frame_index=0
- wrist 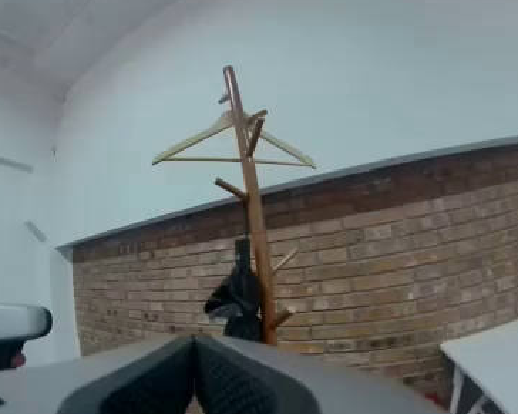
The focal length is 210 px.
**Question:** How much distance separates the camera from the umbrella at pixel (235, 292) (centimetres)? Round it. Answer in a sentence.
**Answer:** The depth of the umbrella at pixel (235, 292) is 41 centimeters.

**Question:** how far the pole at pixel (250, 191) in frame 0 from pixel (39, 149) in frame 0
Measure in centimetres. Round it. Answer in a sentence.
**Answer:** As the crow flies, the pole at pixel (250, 191) in frame 0 to pixel (39, 149) in frame 0 is 217 centimeters.

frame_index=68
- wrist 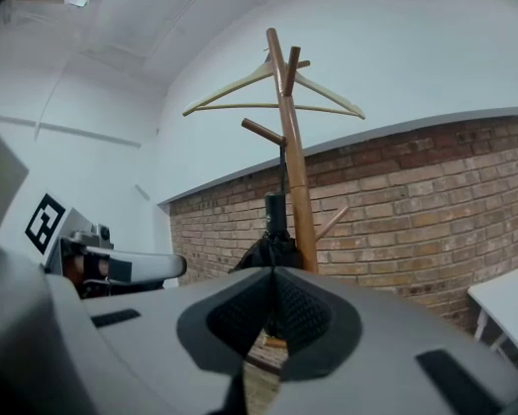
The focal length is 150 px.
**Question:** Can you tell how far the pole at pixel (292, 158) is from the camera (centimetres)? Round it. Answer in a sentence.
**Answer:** The range from the camera to the pole at pixel (292, 158) is 24 centimeters.

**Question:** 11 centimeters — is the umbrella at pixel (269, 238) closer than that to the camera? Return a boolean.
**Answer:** false

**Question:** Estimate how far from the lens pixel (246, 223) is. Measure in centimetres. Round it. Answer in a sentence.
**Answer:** The distance from the camera to pixel (246, 223) is 91 centimeters.

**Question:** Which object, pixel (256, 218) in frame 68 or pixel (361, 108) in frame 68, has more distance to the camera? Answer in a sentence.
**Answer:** Of pixel (256, 218) in frame 68 and pixel (361, 108) in frame 68, the camera is farther from pixel (256, 218) in frame 68.

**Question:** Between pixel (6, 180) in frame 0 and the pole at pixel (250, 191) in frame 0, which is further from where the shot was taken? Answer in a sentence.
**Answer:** Of the pair the pole at pixel (250, 191) in frame 0 and pixel (6, 180) in frame 0, the one farther out is pixel (6, 180) in frame 0.

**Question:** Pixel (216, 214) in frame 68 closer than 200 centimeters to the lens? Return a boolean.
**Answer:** true

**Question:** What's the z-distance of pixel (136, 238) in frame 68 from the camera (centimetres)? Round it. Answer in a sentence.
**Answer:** Looking through the camera, pixel (136, 238) in frame 68 is about 137 centimeters away.

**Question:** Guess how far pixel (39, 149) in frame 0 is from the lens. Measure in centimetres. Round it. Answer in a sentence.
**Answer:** Along the camera's viewing axis, pixel (39, 149) in frame 0 is 129 centimeters out.

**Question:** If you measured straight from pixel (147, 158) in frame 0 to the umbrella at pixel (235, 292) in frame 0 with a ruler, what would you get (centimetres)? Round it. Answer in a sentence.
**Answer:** The estimated distance from the umbrella at pixel (235, 292) in frame 0 to pixel (147, 158) in frame 0 is 95 centimeters.

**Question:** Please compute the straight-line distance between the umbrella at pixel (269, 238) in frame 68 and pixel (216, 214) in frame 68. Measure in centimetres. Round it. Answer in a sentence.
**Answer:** In the real scene, the umbrella at pixel (269, 238) in frame 68 and pixel (216, 214) in frame 68 are separated by 92 centimeters, point to point.

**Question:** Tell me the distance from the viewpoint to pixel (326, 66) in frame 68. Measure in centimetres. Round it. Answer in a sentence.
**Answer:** Pixel (326, 66) in frame 68 has a depth from the camera of 46 centimeters.

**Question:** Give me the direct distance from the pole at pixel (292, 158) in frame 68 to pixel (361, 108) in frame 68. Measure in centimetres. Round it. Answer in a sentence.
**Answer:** The 3D distance between the pole at pixel (292, 158) in frame 68 and pixel (361, 108) in frame 68 comes to 44 centimeters.

